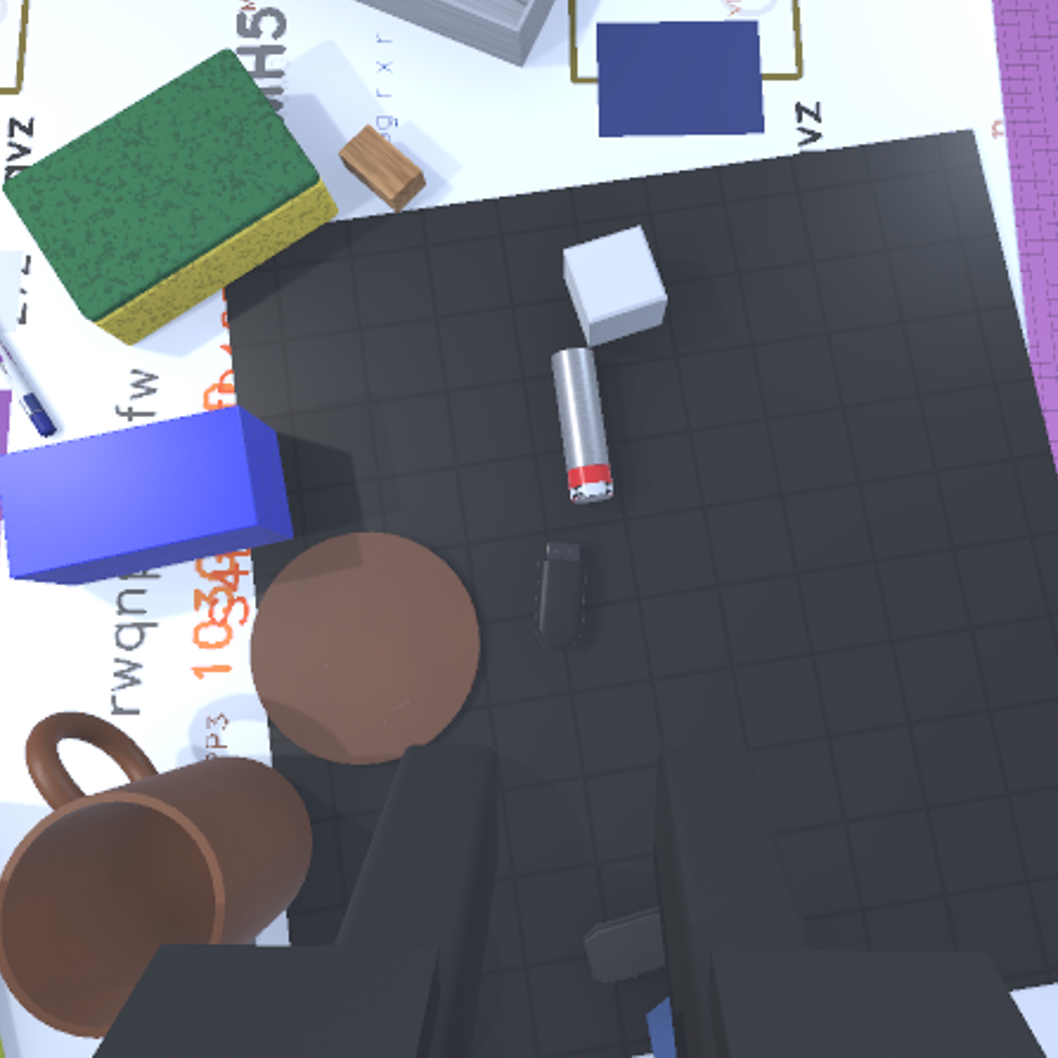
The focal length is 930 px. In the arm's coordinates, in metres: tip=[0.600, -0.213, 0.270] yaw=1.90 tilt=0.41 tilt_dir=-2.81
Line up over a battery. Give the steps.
Battery: at (581, 424)
Spot straight below the gripper: (579, 689)
Error right in the picture ≈ 0.000 m
Error up in the picture ≈ 0.111 m
Picture right, in the arm's axes = (cos(yaw), sin(yaw)) = (cos(1.90), sin(1.90)) = (-0.323, 0.946)
Picture up, in the arm's axes = (-sin(yaw), cos(yaw)) = (-0.946, -0.323)
Move = error right × picture right + error up × picture up = 0.000 × (-0.323, 0.946) + 0.111 × (-0.946, -0.323) = (-0.105, -0.036) m
New position = tip + move = (0.600, -0.213) + (-0.105, -0.036) = (0.495, -0.249) m
Length of the move = √((-0.105)² + (-0.036)²) = 0.111 m
Lined up already (within 0.02 m)? 0.111 ≥ 0.02, so no
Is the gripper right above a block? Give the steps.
Block: at (614, 285)
Spot straight below the gripper: (579, 689)
Error right in the picture ≈ 0.013 m
Error up in the picture ≈ 0.167 m
Picture right, in the arm's axes = (cos(yaw), sin(yaw)) = (cos(1.90), sin(1.90)) = (-0.323, 0.946)
Picture up, in the arm's axes = (-sin(yaw), cos(yaw)) = (-0.946, -0.323)
Move = error right × picture right + error up × picture up = 0.013 × (-0.323, 0.946) + 0.167 × (-0.946, -0.323) = (-0.162, -0.042) m
New position = tip + move = (0.600, -0.213) + (-0.162, -0.042) = (0.438, -0.255) m
Length of the move = √((-0.162)² + (-0.042)²) = 0.167 m
Lined up (within 0.02 m)? 0.167 ≥ 0.02, so no
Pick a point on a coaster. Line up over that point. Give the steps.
Coaster: at (365, 647)
Spot straight below the gripper: (579, 689)
Error right in the picture ≈ -0.090 m
Error up in the picture ≈ 0.017 m
Picture right, in the arm's axes = (cos(yaw), sin(yaw)) = (cos(1.90), sin(1.90)) = (-0.323, 0.946)
Picture up, in the arm's axes = (-sin(yaw), cos(yaw)) = (-0.946, -0.323)
Move = error right × picture right + error up × picture up = -0.090 × (-0.323, 0.946) + 0.017 × (-0.946, -0.323) = (0.013, -0.091) m
New position = tip + move = (0.600, -0.213) + (0.013, -0.091) = (0.613, -0.304) m
Length of the move = √(0.013² + (-0.091)²) = 0.092 m
Lined up already (within 0.02 m)? 0.092 ≥ 0.02, so no
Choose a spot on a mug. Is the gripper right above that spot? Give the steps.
Mug: at (138, 872)
Spot straight below the gripper: (579, 689)
Error right in the picture ≈ -0.178 m
Error up in the picture ≈ -0.073 m
Picture right, in the arm's axes = (cos(yaw), sin(yaw)) = (cos(1.90), sin(1.90)) = (-0.323, 0.946)
Picture up, in the arm's axes = (-sin(yaw), cos(yaw)) = (-0.946, -0.323)
Move = error right × picture right + error up × picture up = -0.178 × (-0.323, 0.946) + (-0.073) × (-0.946, -0.323) = (0.127, -0.145) m
New position = tip + move = (0.600, -0.213) + (0.127, -0.145) = (0.727, -0.358) m
Length of the move = √(0.127² + (-0.145)²) = 0.193 m
Lined up (within 0.02 m)? 0.193 ≥ 0.02, so no
